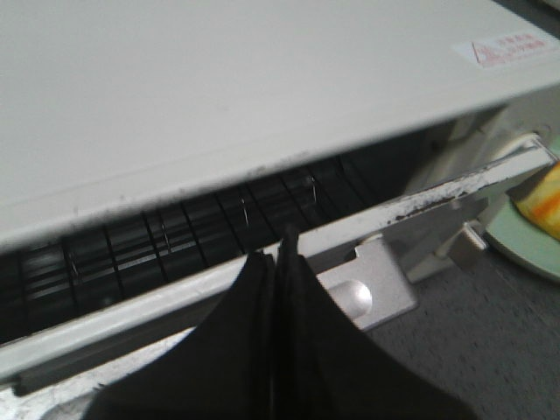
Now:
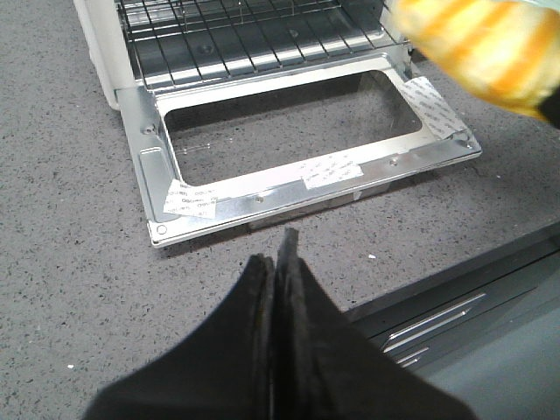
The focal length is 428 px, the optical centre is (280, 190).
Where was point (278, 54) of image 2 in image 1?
hidden
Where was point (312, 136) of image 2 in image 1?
out of view
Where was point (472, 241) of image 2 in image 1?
out of view
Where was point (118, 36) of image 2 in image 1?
out of view
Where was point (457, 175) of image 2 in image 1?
out of view
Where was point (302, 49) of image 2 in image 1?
hidden
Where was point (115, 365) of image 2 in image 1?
out of view
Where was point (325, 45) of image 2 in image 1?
hidden
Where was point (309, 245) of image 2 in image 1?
out of view
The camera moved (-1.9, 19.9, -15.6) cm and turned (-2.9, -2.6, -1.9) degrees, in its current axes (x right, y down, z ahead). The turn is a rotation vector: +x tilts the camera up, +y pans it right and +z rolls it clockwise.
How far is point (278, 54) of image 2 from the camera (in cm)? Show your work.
In image 1: hidden, so can't triangulate
Depth ≈ 42.6 cm
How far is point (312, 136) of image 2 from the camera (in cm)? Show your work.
In image 1: out of view, so can't triangulate
Depth ≈ 42.0 cm
